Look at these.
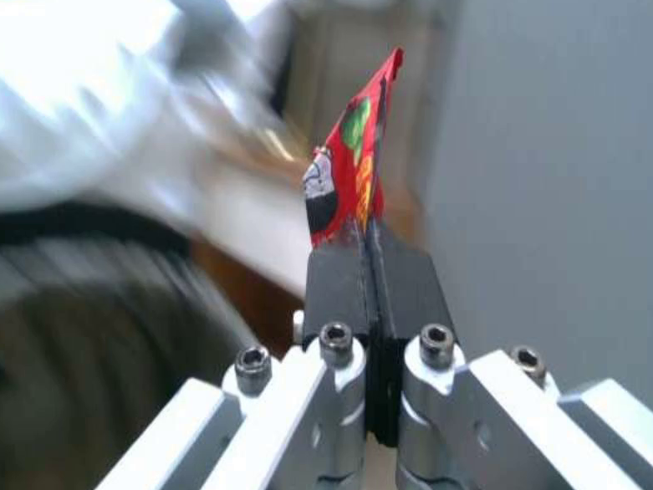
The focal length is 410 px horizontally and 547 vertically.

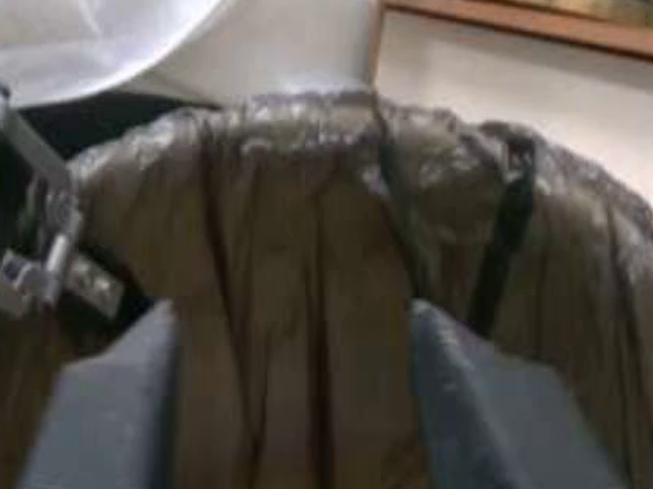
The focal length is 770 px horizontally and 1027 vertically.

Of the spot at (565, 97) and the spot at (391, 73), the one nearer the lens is the spot at (565, 97).
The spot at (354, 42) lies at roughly 86.6 centimeters from the camera.
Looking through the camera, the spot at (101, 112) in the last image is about 69.5 centimeters away.
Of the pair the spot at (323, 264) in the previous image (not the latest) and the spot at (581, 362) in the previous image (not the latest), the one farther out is the spot at (581, 362) in the previous image (not the latest).
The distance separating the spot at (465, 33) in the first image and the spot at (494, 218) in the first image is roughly 30.9 centimeters.
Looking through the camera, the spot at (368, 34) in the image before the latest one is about 80.3 centimeters away.
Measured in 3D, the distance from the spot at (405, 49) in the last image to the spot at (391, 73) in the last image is 2.8 centimeters.
